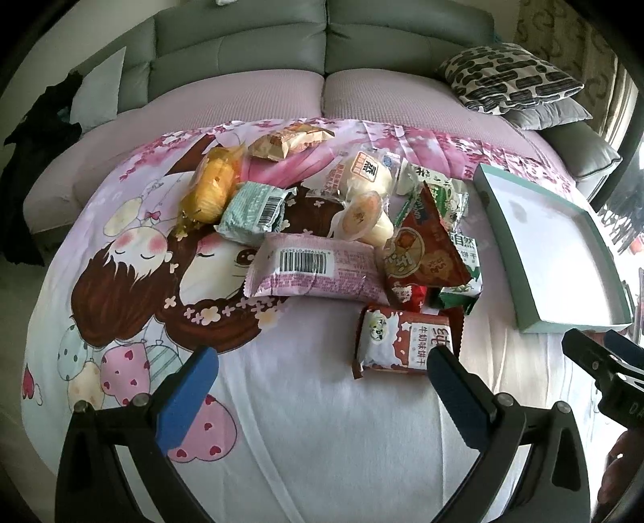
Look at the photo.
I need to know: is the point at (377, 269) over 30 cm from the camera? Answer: no
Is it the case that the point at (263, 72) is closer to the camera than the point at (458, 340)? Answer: no
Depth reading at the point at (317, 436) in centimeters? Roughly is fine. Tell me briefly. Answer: Depth: 14 cm.
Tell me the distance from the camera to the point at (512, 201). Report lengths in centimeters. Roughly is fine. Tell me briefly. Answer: Somewhere near 26 cm.
